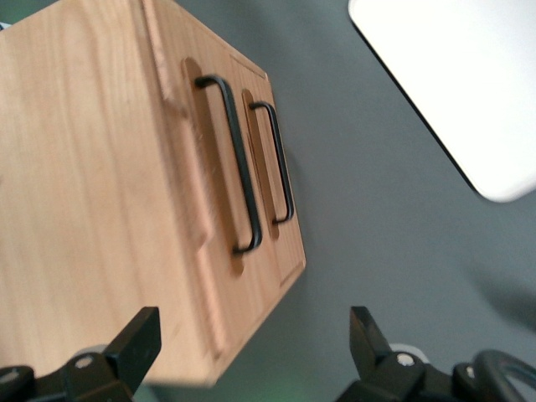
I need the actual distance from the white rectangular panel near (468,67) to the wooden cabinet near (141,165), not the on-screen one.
45.1 cm

